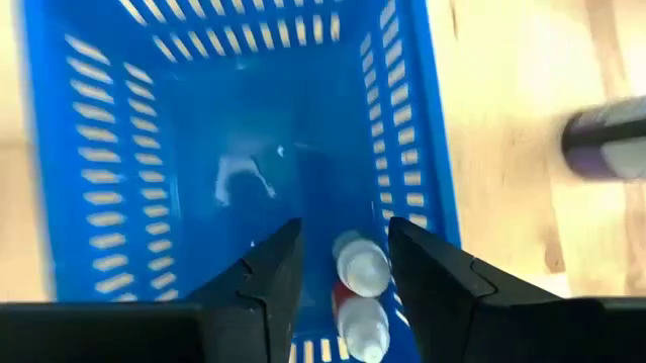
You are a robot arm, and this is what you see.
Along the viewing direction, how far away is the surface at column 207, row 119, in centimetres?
14.6 centimetres

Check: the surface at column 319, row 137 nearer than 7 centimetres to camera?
no

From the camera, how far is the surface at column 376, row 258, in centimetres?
10.6 centimetres

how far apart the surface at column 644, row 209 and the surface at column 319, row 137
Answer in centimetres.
15.4 centimetres

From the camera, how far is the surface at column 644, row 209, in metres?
0.151 metres

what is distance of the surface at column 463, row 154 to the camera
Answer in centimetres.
15.0 centimetres

